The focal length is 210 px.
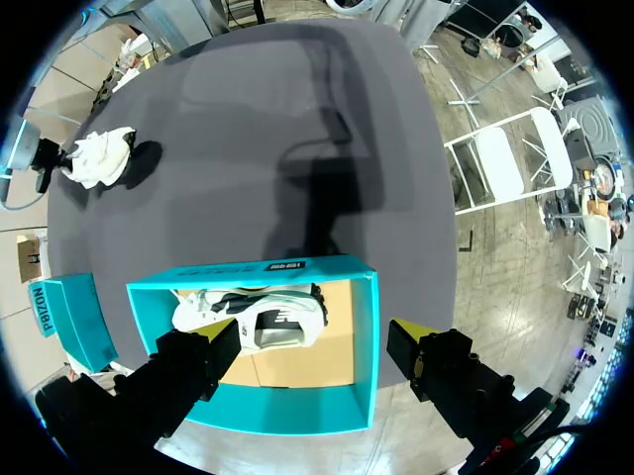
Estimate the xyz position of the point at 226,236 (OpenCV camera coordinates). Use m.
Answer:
(-0.164, -0.011, 0.362)

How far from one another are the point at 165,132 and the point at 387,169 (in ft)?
1.631

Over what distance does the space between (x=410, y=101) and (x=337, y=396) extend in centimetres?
65.2

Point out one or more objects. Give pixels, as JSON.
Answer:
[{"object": "shoebox", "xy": [367, 337]}]

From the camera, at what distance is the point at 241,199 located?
359 millimetres

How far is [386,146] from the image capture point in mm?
356

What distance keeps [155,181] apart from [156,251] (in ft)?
0.515

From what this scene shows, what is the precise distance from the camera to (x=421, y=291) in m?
0.376

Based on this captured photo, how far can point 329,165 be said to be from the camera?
1.173 feet

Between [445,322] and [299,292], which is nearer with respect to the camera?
[299,292]

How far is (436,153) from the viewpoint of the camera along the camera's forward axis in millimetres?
359

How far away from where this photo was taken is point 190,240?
362 mm

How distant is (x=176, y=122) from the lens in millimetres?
343

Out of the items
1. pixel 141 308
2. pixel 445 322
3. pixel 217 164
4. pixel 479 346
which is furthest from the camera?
pixel 479 346

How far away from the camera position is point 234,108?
1.132ft

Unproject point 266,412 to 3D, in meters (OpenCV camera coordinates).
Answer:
(-0.095, 0.335, 0.303)

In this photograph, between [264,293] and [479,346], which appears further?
[479,346]

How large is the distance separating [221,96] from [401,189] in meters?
0.428
